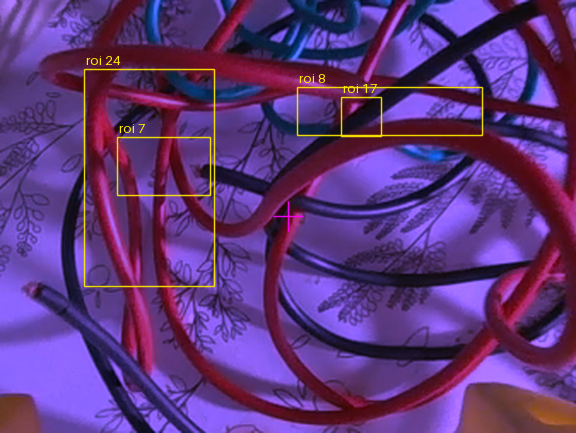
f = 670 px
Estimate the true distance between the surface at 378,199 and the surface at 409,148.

0.6 in

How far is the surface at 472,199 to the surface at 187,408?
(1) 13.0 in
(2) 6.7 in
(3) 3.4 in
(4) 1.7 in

3

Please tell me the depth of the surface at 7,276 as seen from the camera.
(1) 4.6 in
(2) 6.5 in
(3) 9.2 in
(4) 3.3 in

2

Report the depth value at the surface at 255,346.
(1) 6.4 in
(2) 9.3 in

1

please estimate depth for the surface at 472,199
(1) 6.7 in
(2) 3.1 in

1

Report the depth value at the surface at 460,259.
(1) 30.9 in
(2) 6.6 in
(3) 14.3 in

2

